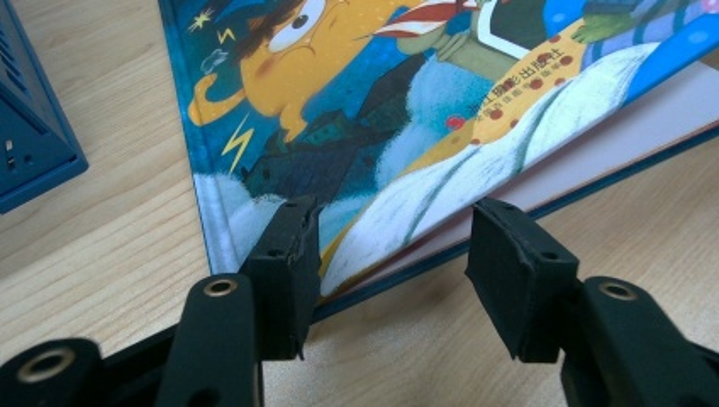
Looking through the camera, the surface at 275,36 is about 7.8 inches away.
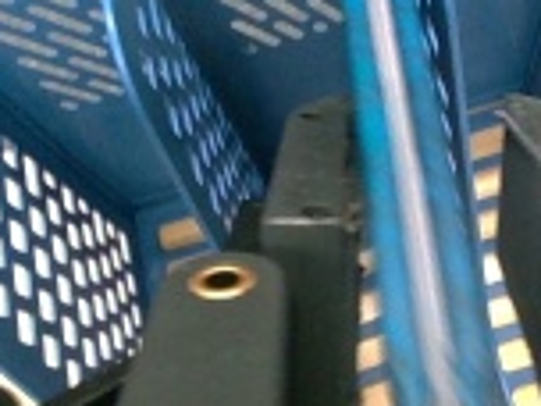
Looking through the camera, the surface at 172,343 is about 2.5 inches away.
